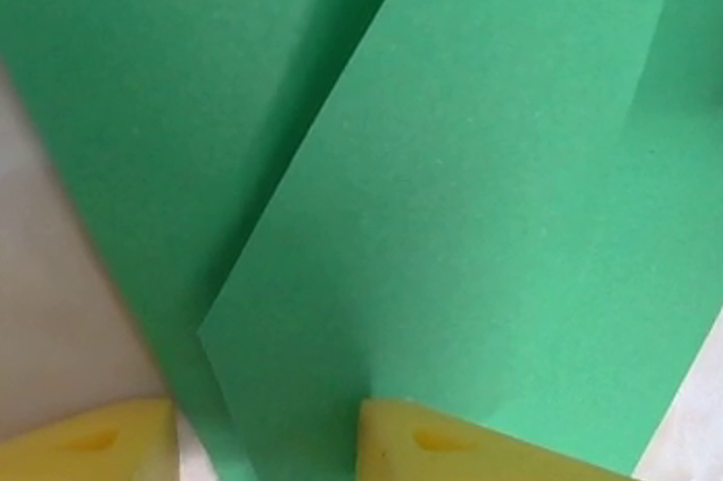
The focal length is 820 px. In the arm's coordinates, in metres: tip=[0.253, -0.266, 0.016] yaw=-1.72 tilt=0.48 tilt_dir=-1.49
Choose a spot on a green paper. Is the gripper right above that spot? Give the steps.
Green paper: pixel (507, 234)
Spot straight below the gripper: (264, 430)
Offset right in the picture ≈ 0.034 m
Offset up in the picture ≈ 0.019 m
Picture right, in the arm's axes = (cos(yaw), sin(yaw)) = (cos(-1.72), sin(-1.72)) = (-0.149, -0.989)
Picture up, in the arm's axes = (-sin(yaw), cos(yaw)) = (0.989, -0.149)
Move = offset right * picture right + offset up * picture up = 0.034 * (-0.149, -0.989) + 0.019 * (0.989, -0.149) = (0.014, -0.036) m
New position = tip + move = (0.253, -0.266) + (0.014, -0.036) = (0.267, -0.302) m
Length of the move = sqrt(0.014^2 + (-0.036)^2) = 0.039 m
Lined up (within 0.02 m)? 0.039 >= 0.02, so no
